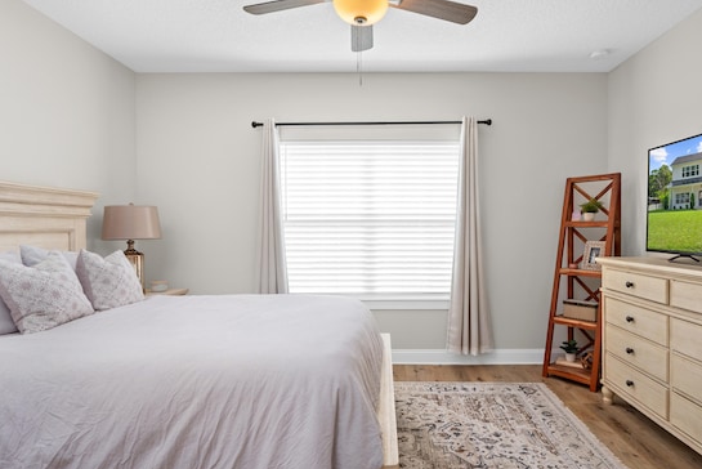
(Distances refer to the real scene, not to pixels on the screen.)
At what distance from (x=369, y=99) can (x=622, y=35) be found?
2.02 meters

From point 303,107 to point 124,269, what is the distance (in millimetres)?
2139

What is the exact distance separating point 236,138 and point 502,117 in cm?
243

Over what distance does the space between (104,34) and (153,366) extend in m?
2.84

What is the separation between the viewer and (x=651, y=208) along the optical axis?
2959 millimetres

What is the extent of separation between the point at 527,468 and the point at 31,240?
3.11 meters

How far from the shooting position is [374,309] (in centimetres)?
406

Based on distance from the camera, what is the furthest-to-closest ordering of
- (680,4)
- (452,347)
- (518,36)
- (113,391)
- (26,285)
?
1. (452,347)
2. (518,36)
3. (680,4)
4. (26,285)
5. (113,391)

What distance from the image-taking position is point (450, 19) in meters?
2.18

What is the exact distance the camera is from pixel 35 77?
294cm

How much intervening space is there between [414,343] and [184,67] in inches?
126

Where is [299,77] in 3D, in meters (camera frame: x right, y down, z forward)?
(-0.47, -1.42, 4.04)

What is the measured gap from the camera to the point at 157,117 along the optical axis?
4101mm

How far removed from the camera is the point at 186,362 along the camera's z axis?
1.53 meters

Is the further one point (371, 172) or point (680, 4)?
point (371, 172)

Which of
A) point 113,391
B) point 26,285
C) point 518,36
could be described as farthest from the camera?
point 518,36

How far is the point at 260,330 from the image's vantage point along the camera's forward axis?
1.94 metres

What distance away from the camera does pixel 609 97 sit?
393 centimetres

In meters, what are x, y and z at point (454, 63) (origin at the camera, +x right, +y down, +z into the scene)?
(0.89, -1.47, 3.80)

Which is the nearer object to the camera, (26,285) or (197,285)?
(26,285)

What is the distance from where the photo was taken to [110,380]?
1.49 m

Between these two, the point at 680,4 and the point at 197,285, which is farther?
the point at 197,285

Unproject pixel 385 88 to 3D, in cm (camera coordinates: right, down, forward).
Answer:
(32, -133, 402)
